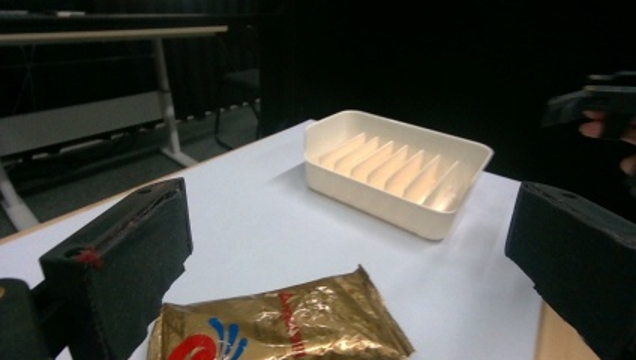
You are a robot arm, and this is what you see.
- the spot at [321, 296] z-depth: 29 cm
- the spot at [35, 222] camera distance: 130 cm
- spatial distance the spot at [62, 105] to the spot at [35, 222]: 59 cm
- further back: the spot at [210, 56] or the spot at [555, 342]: the spot at [210, 56]
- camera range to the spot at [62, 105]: 154 cm
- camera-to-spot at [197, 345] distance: 24 cm
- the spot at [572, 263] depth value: 7 cm
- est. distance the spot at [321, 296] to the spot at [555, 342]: 23 cm
